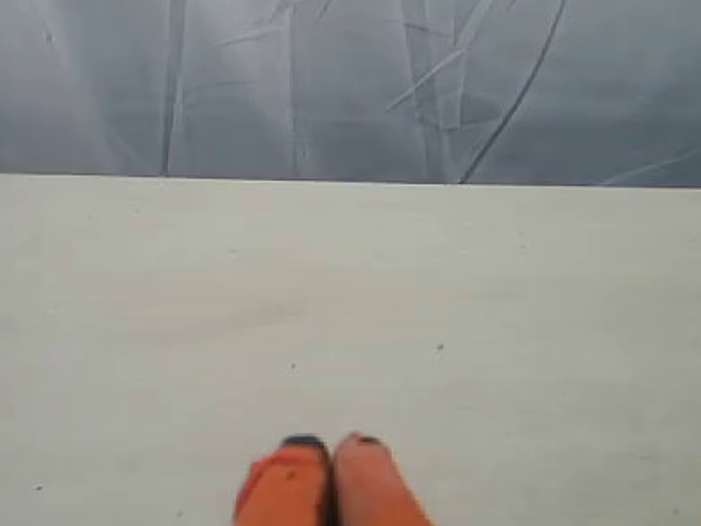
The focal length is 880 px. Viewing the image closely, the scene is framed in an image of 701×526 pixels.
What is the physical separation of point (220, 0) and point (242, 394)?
42.8 centimetres

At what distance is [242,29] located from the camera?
2.519 ft

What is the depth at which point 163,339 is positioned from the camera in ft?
1.614

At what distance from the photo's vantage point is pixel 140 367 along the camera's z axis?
18.39 inches

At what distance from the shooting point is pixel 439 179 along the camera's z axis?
2.746 feet

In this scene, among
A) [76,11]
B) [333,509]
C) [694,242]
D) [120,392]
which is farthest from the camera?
[76,11]

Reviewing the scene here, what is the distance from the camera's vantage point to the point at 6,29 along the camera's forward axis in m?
0.753

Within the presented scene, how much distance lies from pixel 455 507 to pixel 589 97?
0.515 metres

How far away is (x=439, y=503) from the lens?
1.262ft

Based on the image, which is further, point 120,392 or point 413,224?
point 413,224

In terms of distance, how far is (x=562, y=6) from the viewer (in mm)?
763

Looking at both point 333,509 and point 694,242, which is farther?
point 694,242

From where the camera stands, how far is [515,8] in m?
0.765

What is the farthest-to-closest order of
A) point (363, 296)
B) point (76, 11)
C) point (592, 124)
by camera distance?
point (592, 124), point (76, 11), point (363, 296)

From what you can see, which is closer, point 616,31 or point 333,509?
point 333,509

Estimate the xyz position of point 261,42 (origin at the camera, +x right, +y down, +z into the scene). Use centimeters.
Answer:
(-7.8, -19.4, 77.3)

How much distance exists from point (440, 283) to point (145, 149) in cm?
36.9

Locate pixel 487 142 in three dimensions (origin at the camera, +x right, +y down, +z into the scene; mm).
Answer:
(127, -112, 819)

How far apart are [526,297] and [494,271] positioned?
0.036 m

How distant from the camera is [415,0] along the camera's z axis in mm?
762

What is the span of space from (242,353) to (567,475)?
18.2 centimetres

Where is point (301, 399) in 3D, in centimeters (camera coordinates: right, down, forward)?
(-2.5, 7.0, 44.6)

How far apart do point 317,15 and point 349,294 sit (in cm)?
32.5
